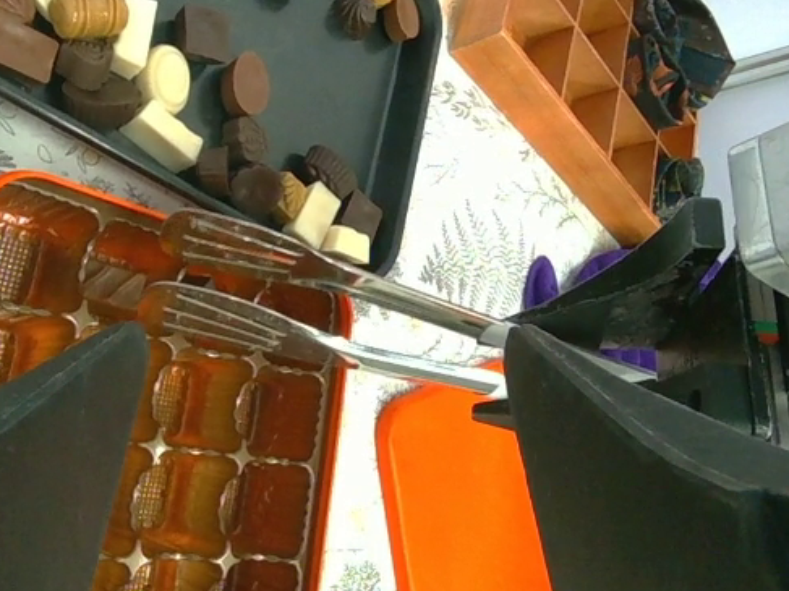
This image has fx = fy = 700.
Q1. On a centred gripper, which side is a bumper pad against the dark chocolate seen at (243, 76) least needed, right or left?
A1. right

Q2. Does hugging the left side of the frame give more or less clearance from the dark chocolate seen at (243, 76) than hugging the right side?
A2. less

